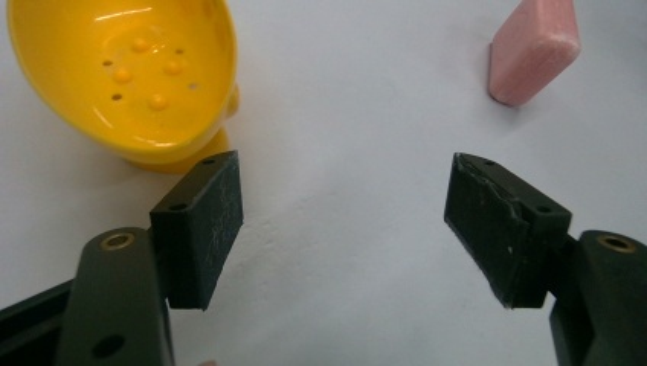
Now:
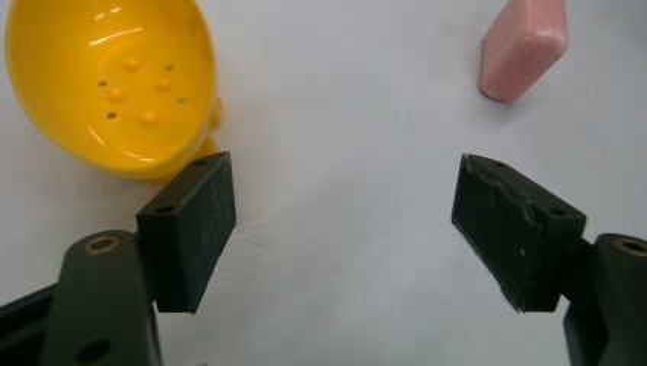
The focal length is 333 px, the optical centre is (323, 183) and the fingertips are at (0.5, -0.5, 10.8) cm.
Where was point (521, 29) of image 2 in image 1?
[534, 33]
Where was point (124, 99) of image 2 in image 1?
[130, 81]
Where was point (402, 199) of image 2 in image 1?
[412, 197]
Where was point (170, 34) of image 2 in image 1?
[181, 16]
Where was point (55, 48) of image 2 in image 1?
[58, 20]
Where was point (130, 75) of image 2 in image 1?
[137, 56]
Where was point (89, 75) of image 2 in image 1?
[93, 53]
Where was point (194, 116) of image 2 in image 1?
[207, 102]
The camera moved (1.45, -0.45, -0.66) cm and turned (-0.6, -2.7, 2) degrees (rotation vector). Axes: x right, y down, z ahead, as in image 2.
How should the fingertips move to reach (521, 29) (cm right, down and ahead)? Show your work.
Same point in image 1: (534, 33)
Lens distortion: small
Without the rotation = (534, 33) rotated by (0.6, 2.7, -2) degrees = (552, 16)
Shift in x = 552 − 521 = 31 px
Pixels from centre = 552 − 323 = 229 px
Depth = (focal length × move right − pixels from centre × move ahead) ÷ shift = (333 × 1.45 − 229 × (-0.66)) ÷ 31 = (482.85 − (-151.14)) ÷ 31 = 633.99 ÷ 31 = 20.5 cm
Right of the camera ≈ 12.3 cm
Down from the camera ≈ -9.6 cm
Offset = (right, down, depth) − fingertips = (12.3, -9.6, 20.5) − (0.5, -0.5, 10.8) = (11.8, -9.1, 9.7) cm
Between the fingers? no
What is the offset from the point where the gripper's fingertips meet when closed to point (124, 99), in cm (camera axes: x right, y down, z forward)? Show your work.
Same point in image 1: (130, 81)
Lens distortion: small
Without the rotation = (130, 81) rotated by (0.6, 2.7, -2) degrees = (146, 86)
Shift in x = 146 − 124 = 22 px
Pixels from centre = 146 − 323 = -177 px
Depth = (focal length × move right − pixels from centre × move ahead) ÷ shift = (333 × 1.45 − (-177) × (-0.66)) ÷ 22 = (482.85 − 116.82) ÷ 22 = 366.03 ÷ 22 = 16.6 cm
Right of the camera ≈ -10.1 cm
Down from the camera ≈ -4.2 cm
Offset = (right, down, depth) − fingertips = (-10.1, -4.2, 16.6) − (0.5, -0.5, 10.8) = (-10.6, -3.7, 5.8) cm
Between the fingers? no
